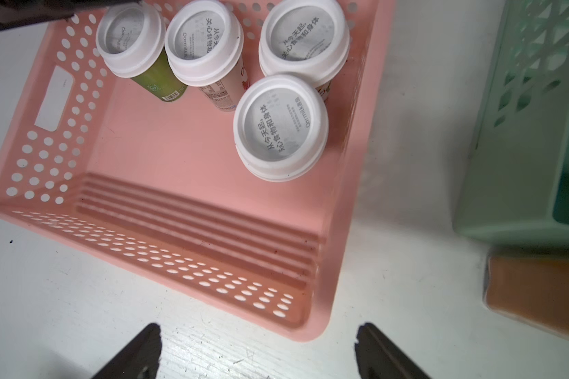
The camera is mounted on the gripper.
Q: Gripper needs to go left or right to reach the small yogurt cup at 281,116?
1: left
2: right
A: 2: right
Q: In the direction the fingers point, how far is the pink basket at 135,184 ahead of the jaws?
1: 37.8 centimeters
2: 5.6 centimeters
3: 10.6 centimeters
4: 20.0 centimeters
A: 4: 20.0 centimeters
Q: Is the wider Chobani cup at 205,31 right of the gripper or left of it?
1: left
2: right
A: 1: left
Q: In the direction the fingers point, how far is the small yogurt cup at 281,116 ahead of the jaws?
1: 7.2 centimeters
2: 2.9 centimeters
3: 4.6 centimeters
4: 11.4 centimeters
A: 4: 11.4 centimeters
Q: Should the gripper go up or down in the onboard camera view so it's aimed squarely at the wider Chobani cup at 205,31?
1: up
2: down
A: 1: up
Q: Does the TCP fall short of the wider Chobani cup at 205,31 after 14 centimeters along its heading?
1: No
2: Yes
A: 2: Yes
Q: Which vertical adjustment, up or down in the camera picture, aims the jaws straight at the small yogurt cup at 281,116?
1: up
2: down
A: 1: up
